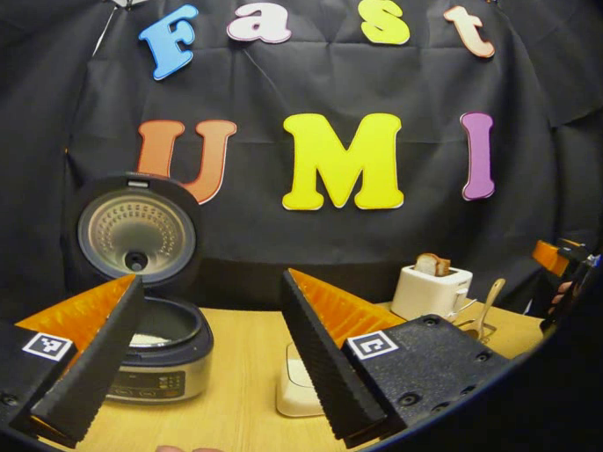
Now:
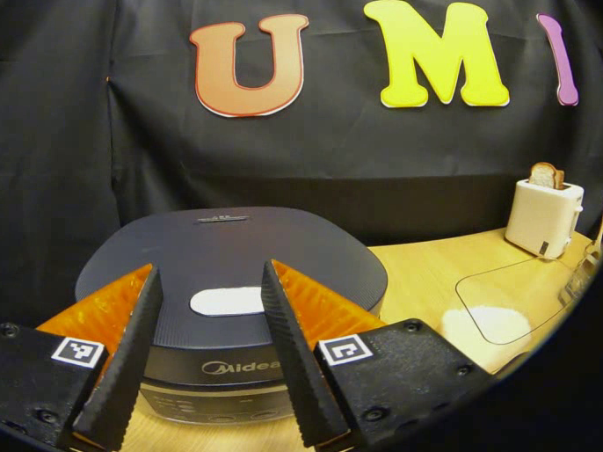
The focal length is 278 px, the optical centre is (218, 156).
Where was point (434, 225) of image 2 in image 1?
hidden
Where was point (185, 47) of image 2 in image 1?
[134, 136]
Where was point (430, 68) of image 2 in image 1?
[330, 177]
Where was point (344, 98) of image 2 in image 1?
[253, 199]
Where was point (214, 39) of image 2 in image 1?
[158, 134]
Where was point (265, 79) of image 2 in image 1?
[192, 177]
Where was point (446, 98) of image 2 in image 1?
[340, 203]
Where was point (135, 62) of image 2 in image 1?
[90, 142]
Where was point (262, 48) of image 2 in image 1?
[194, 150]
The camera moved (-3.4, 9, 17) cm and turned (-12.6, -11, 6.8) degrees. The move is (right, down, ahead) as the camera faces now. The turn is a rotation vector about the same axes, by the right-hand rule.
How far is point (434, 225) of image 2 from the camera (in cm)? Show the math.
Match in image 1: hidden, so can't triangulate
Depth by eye ≈ 48.2 cm
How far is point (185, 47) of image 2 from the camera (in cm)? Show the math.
Match in image 1: (134, 136)
Lens distortion: too large to triangulate
Depth by eye ≈ 71.2 cm
